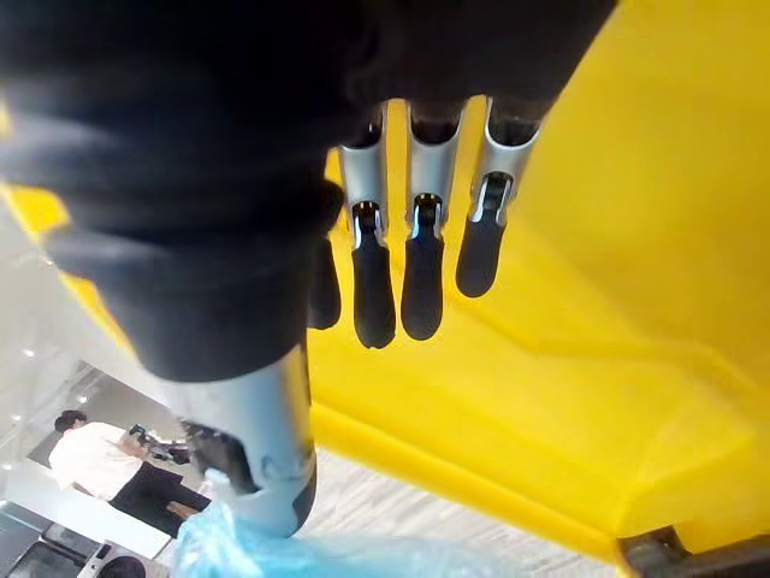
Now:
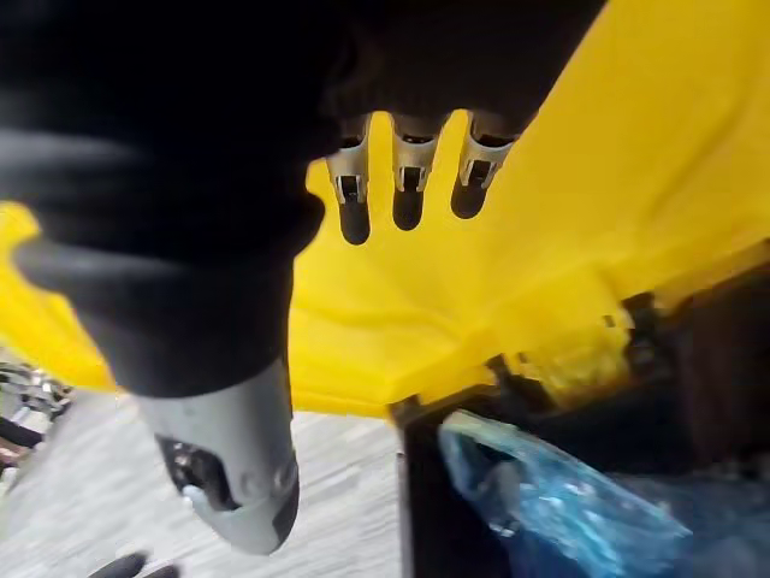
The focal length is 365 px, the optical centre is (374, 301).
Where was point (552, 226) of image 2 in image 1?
out of view
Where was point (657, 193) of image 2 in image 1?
out of view
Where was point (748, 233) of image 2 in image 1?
out of view
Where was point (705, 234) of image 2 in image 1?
out of view
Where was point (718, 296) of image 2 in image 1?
out of view
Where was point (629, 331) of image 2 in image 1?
out of view
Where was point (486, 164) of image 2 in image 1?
on the gripper
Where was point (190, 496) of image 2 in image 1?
on the gripper
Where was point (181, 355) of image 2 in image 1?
on the gripper
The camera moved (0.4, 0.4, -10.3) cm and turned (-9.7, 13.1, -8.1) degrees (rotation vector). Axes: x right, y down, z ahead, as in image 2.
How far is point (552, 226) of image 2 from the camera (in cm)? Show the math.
Same point in image 1: out of view, so can't triangulate
Estimated depth ≈ 23.0 cm
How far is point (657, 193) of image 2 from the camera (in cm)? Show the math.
Same point in image 1: out of view, so can't triangulate
Estimated depth ≈ 21.9 cm
